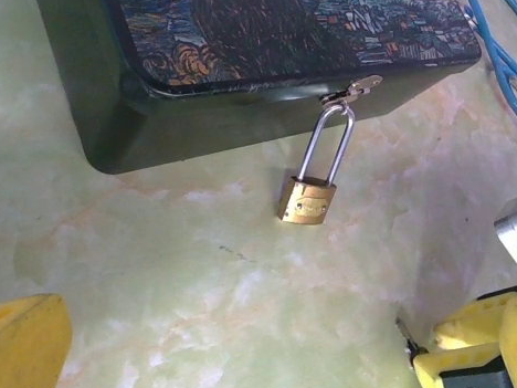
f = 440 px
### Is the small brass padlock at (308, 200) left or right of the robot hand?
right

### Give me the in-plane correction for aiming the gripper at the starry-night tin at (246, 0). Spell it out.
two centimetres left; four centimetres up

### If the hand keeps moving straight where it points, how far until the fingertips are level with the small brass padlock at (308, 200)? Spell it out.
fourteen centimetres

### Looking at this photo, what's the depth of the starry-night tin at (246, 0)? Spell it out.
nineteen centimetres

